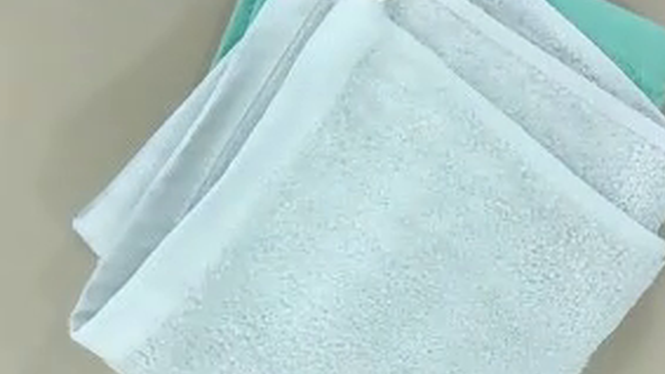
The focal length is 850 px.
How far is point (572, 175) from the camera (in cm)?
29.6
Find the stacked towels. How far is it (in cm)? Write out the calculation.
Location: (395, 269)
Endpoints: (187, 99), (640, 294)
Apparent size = √((640 - 187)² + (294 - 99)²) = 493 px
Physical size ≈ 18.2 cm
Distance from the camera = focal length · physical size / apparent size = 850 · 18.2 / 493 = 31.4 cm
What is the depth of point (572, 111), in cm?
30.1
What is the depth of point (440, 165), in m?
0.303
